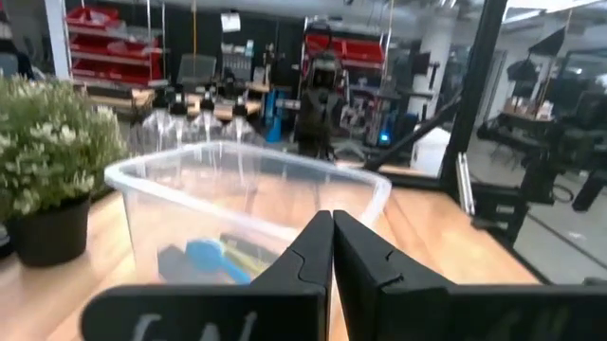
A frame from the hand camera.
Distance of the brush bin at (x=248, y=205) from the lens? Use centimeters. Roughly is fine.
The brush bin at (x=248, y=205) lies at roughly 47 cm from the camera.

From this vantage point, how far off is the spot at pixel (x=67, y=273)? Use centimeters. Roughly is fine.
Seen from the camera, the spot at pixel (x=67, y=273) lies at a depth of 36 cm.

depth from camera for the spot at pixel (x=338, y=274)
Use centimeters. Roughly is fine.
From where the picture was taken, the spot at pixel (x=338, y=274) is about 10 cm away.

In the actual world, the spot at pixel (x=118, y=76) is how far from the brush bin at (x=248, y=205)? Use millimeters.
The spot at pixel (x=118, y=76) and the brush bin at (x=248, y=205) sit about 5141 mm from each other.

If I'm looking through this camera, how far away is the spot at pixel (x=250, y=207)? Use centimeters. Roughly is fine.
In this image, the depth of the spot at pixel (x=250, y=207) is roughly 47 cm.

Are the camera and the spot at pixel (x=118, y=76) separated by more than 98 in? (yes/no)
Yes

